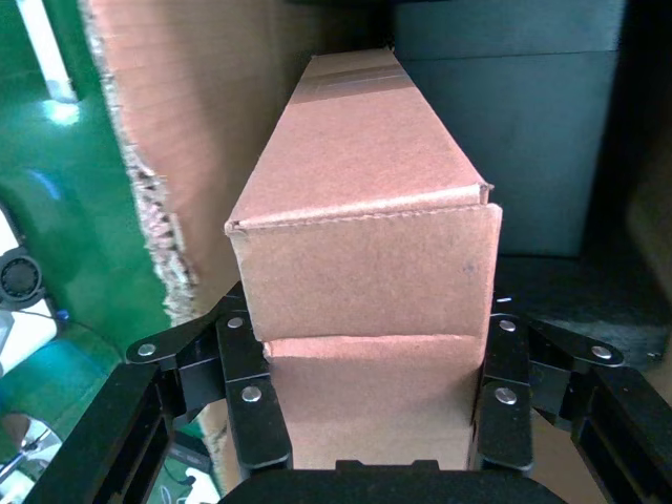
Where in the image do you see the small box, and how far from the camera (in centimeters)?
(363, 210), 9.7 centimeters

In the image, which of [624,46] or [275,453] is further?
[624,46]

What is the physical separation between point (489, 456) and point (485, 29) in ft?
1.06

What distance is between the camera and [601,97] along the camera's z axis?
332 mm

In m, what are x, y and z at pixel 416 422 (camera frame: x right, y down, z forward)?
(0.022, 0.047, 0.125)

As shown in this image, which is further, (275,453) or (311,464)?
(311,464)

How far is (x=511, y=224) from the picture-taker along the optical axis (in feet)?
1.33

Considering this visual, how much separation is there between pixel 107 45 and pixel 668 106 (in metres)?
0.37

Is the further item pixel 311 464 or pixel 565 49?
pixel 565 49

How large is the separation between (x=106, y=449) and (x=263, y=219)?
5.4 cm

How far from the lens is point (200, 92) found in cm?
22.7

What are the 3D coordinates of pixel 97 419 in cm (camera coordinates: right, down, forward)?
(-4.9, 3.4, 9.3)

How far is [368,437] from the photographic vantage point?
0.13 m

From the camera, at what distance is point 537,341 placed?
128 mm

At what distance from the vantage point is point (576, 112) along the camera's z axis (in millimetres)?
342

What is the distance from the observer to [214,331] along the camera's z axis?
13.3 cm

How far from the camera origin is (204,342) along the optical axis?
129 mm

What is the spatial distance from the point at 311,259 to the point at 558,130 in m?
0.32
